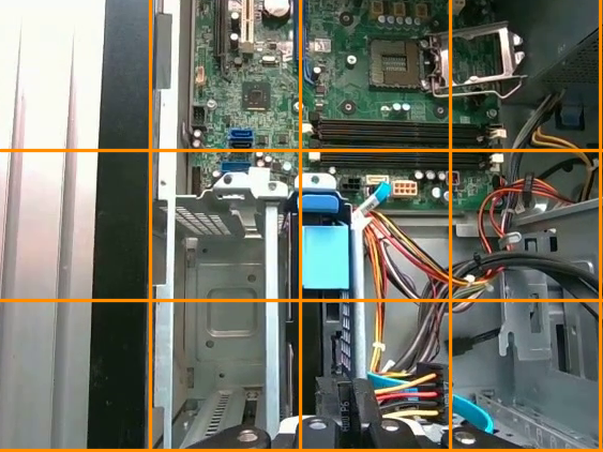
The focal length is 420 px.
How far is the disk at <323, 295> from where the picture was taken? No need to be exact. ~18 centimeters
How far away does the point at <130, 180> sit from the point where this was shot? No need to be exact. ~15 centimeters
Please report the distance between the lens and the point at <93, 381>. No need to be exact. ~15 centimeters
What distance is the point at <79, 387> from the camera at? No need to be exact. ~31 centimeters
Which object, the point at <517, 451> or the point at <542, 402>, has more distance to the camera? The point at <542, 402>
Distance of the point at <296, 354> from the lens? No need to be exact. ~17 centimeters
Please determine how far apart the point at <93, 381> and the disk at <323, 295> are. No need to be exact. ~9 centimeters
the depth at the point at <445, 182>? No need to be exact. ~33 centimeters
